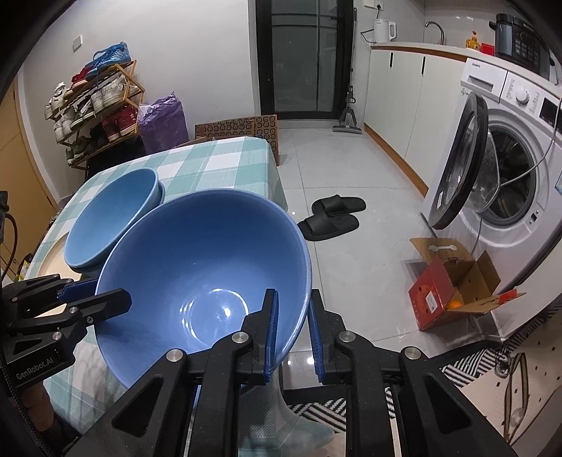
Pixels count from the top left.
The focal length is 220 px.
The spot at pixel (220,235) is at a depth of 7.8 inches.
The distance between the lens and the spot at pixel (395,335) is 24.1 inches.
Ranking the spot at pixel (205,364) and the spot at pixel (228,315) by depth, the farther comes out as the spot at pixel (228,315).
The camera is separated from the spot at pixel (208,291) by 7.7 inches.
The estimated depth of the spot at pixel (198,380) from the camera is 2.5 inches.
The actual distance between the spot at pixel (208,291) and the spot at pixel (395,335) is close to 25.7 inches.
